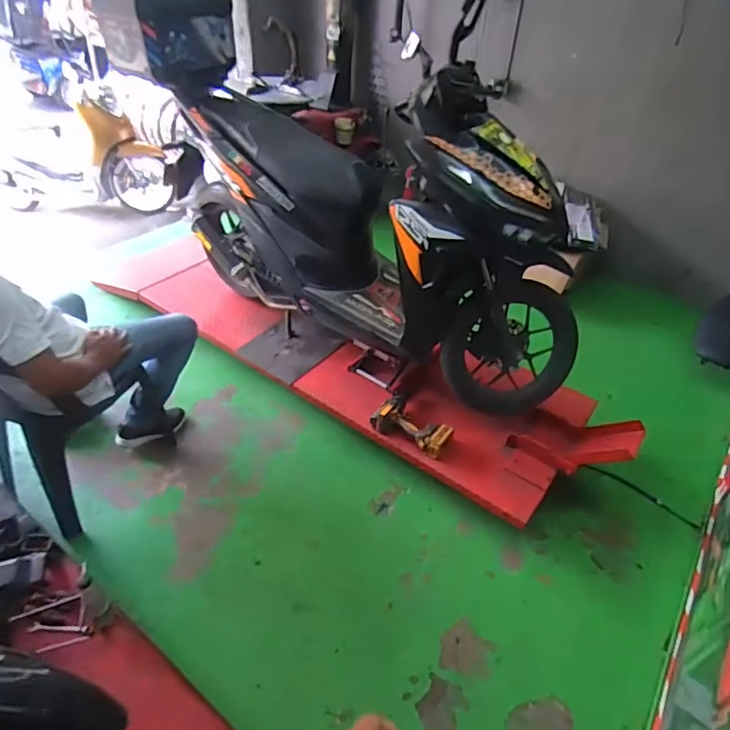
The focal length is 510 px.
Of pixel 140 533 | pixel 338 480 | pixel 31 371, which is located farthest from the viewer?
pixel 338 480

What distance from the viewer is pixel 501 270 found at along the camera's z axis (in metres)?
1.523

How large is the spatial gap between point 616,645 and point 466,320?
101.8cm

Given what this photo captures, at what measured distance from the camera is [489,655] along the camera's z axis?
1367 mm

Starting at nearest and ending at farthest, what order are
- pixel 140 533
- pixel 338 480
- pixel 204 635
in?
pixel 204 635 < pixel 140 533 < pixel 338 480

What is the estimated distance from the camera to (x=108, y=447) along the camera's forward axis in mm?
1759

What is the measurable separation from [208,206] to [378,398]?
3.524 feet

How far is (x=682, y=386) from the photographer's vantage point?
2103 millimetres

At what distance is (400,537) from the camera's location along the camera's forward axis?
1.632 m

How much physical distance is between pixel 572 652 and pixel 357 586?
0.614 m

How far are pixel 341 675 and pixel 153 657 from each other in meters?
0.480

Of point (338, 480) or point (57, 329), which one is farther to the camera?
point (338, 480)

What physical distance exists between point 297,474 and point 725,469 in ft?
4.933

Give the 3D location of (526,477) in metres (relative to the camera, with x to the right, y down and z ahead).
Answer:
(0.529, 0.367, 1.661)

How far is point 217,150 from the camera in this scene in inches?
68.14

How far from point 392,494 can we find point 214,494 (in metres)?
0.609

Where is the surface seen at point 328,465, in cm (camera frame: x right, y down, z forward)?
(-13.2, 36.3, 183.7)

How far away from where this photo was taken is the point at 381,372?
193.1 cm

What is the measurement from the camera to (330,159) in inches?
64.49

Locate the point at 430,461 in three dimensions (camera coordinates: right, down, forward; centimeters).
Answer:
(21.8, 32.3, 170.4)

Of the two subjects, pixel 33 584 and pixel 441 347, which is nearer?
pixel 33 584

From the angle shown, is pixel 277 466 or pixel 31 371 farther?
pixel 277 466

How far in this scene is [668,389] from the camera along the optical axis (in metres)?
2.097
